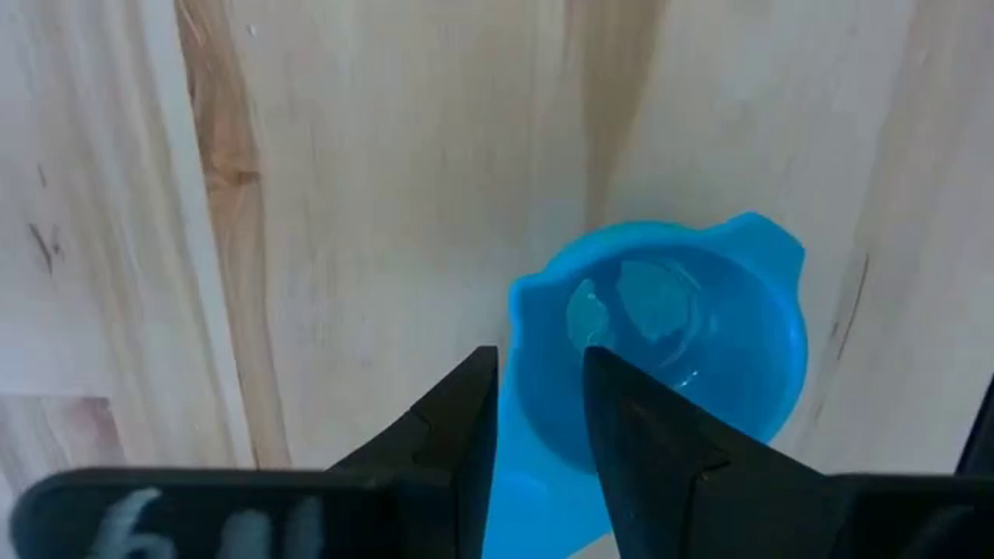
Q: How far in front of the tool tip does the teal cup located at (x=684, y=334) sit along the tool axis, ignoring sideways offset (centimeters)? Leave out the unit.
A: 2.9
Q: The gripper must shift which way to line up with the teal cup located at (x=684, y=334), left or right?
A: right
